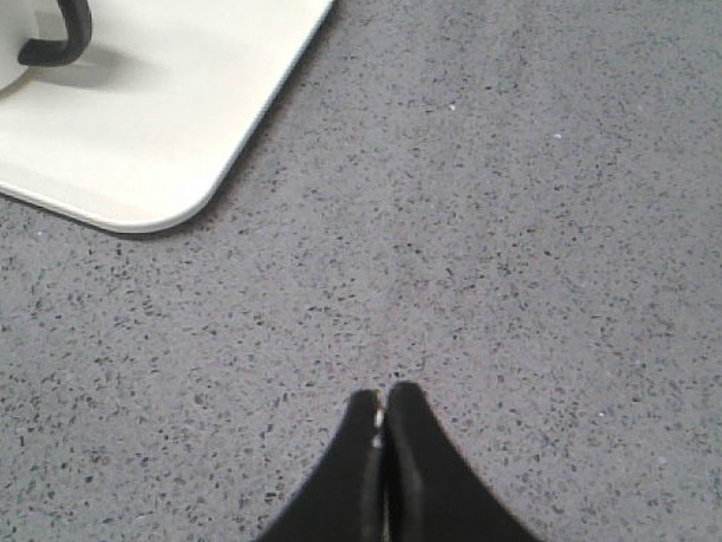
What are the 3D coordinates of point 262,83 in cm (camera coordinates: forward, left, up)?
(35.9, 5.2, 9.8)

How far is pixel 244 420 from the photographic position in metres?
0.259

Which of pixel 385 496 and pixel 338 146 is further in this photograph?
pixel 338 146

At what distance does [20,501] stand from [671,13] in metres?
0.443

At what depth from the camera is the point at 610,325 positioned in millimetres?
297

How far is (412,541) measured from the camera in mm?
73

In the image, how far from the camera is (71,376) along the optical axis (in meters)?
0.263

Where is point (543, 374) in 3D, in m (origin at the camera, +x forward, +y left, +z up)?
(0.281, -0.075, -0.043)

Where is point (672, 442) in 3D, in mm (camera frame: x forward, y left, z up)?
(269, -123, -68)

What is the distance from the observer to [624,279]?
12.26 inches

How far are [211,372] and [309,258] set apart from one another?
0.066 meters

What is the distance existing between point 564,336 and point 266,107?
17.9 centimetres

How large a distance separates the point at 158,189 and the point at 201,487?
0.452ft

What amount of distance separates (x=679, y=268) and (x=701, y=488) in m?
0.104

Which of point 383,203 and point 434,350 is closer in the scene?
point 434,350

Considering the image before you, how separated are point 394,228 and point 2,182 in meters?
0.169

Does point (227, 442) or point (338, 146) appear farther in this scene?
point (338, 146)

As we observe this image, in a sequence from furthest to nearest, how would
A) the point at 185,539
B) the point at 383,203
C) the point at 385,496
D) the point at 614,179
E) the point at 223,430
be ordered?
the point at 614,179
the point at 383,203
the point at 223,430
the point at 185,539
the point at 385,496

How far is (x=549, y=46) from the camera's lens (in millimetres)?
402

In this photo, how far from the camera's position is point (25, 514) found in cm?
23.5

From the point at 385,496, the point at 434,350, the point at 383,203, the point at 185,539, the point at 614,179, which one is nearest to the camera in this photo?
the point at 385,496

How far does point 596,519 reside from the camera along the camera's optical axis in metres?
0.251

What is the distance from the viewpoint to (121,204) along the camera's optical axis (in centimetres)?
30.7
